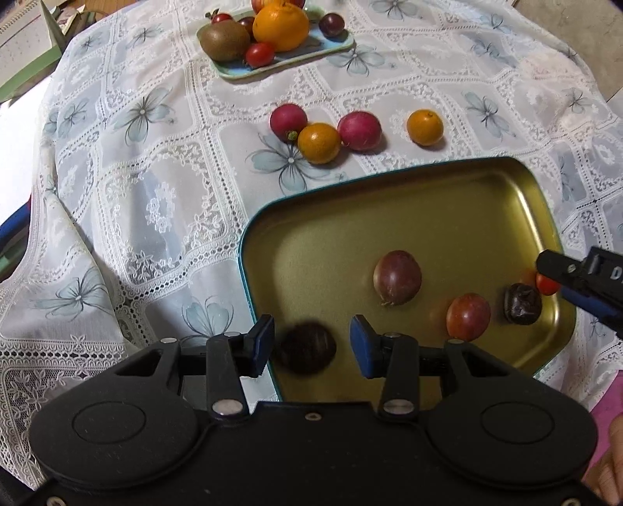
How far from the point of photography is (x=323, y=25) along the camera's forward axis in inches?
11.59

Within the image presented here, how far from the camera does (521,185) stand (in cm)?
26.0

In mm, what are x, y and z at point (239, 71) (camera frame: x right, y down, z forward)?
(-89, -217, 287)

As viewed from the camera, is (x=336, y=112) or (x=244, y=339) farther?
(x=336, y=112)

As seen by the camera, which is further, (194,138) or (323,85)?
(323,85)

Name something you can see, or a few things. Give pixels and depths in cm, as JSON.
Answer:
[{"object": "blurred dark wrinkled fruit", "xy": [306, 352], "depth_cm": 20.6}, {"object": "small blue plate", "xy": [234, 72], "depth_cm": 28.6}, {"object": "gold tray", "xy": [448, 202], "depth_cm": 25.1}, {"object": "purple passion fruit", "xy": [397, 277], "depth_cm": 20.6}]

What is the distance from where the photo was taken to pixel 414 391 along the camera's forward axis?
0.217 ft

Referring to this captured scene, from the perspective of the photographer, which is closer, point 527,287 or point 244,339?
point 244,339

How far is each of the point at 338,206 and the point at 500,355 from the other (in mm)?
210

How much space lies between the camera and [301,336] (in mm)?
209

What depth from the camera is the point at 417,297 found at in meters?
0.227

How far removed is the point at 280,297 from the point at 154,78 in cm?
31.3

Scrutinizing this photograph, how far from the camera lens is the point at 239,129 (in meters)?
0.250

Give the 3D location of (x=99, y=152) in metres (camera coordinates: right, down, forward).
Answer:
(-0.233, -0.110, 0.237)

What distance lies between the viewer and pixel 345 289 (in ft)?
0.729

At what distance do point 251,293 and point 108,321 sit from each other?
0.106m

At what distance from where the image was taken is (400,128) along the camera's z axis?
0.273 m

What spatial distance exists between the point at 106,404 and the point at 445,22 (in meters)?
0.569
